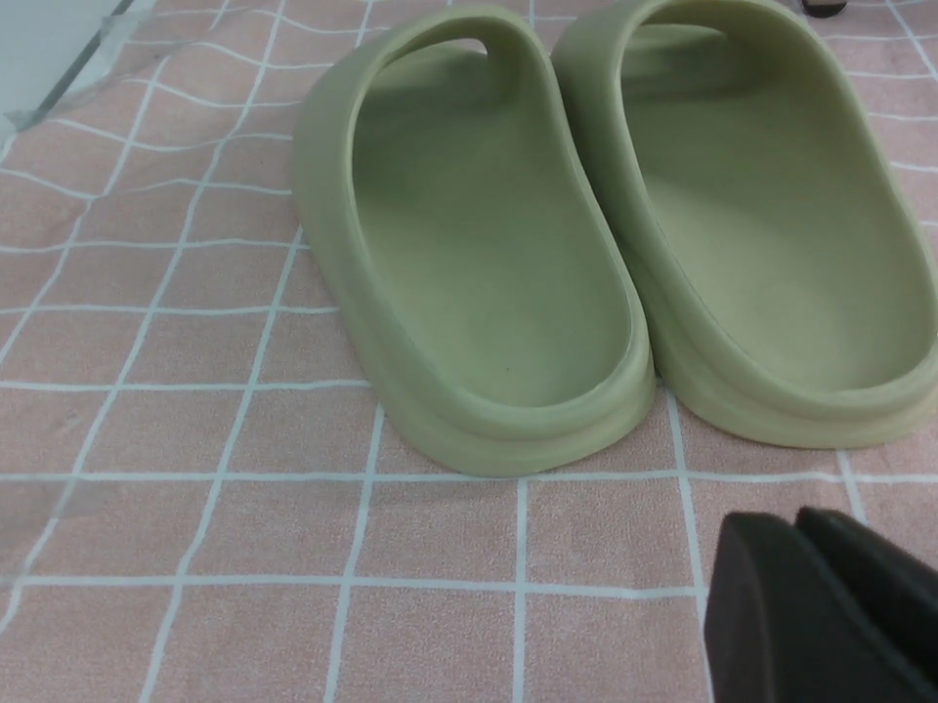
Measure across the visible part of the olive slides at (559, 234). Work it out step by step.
Physical size ≈ 20.4 cm
Endpoints: (315, 256), (905, 203)
Size in the image = √((905 − 315)² + (256 − 203)²) = 592 px
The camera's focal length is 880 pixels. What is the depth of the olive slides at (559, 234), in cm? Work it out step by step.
Depth = focal length × physical size / size in the image = 880 × 20.4 / 592 = 30.3 cm
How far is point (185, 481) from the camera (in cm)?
28.5
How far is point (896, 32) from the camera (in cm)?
45.0
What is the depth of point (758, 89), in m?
0.355
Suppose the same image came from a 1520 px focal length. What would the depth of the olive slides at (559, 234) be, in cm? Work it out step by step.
Depth = focal length × physical size / size in the image = 1520 × 20.4 / 592 = 52.4 cm
